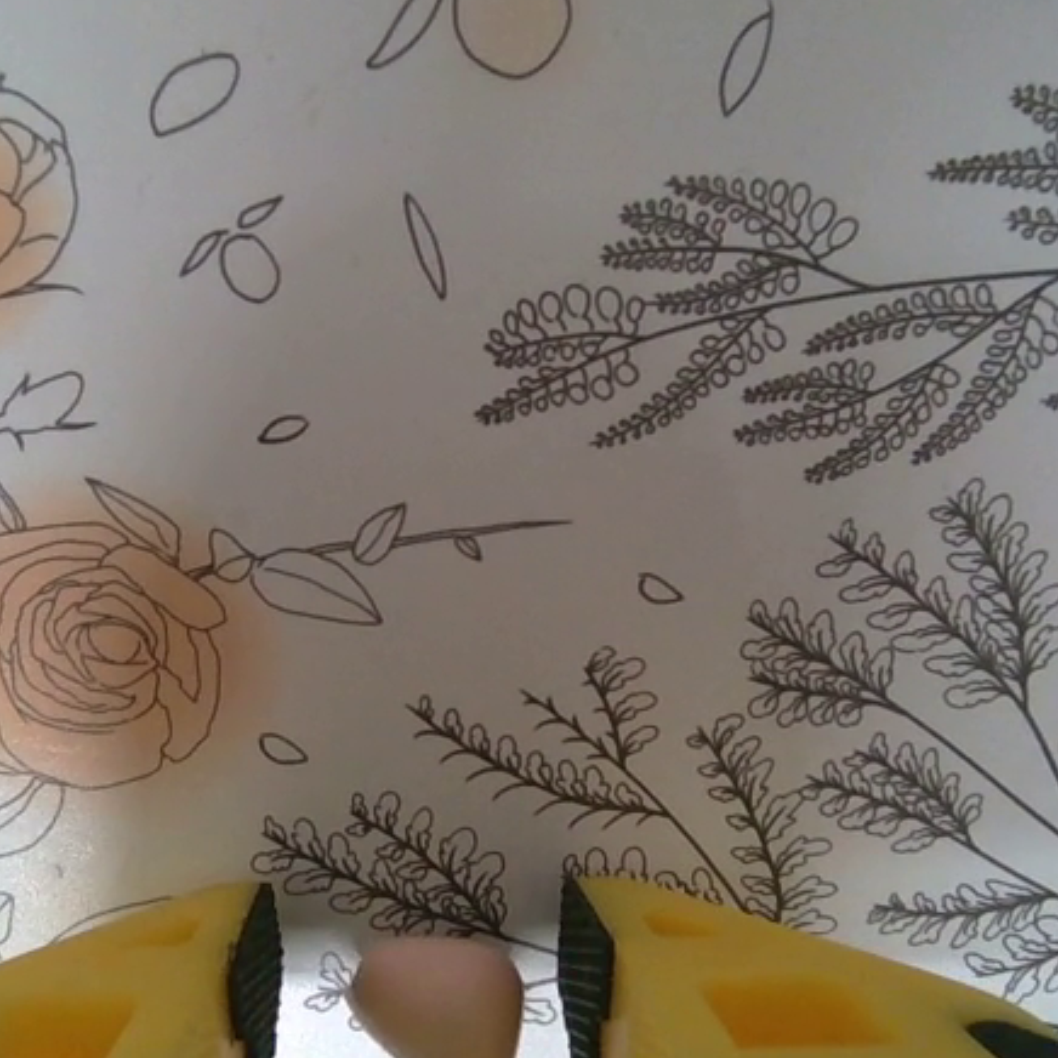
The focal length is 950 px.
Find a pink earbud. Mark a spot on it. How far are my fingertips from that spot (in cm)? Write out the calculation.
Where the fingertips would meet: at (421, 923), depth ≈ 9.3 cm
Pink earbud: at (440, 1005), depth ≈ 9.0 cm
Forward = object depth − fingertip depth = 9.0 − 9.3 = -0.3 cm
Right of the fingertips ≈ 0.2 cm
Down from the fingertips ≈ 0.7 cm
Total distance = √(forward² + right² + down²) = √((-0.3)² + 0.2² + 0.7²) = 0.8 cm
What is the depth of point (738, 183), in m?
0.076
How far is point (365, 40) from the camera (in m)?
0.074
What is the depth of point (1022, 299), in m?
0.079
